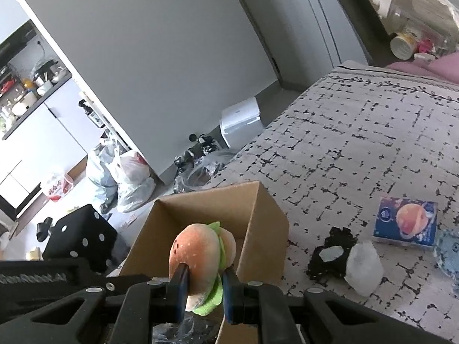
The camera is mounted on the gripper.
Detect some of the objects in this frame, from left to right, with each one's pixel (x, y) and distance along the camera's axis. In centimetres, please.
- white plastic bag: [57, 184]; 214.8 cm
- white plastic bag: [97, 172]; 150.3 cm
- white plastic bag: [131, 173]; 137.3 cm
- white plastic bin: [240, 123]; 125.8 cm
- black and white plush: [320, 265]; 27.3 cm
- blue soap box: [401, 221]; 24.1 cm

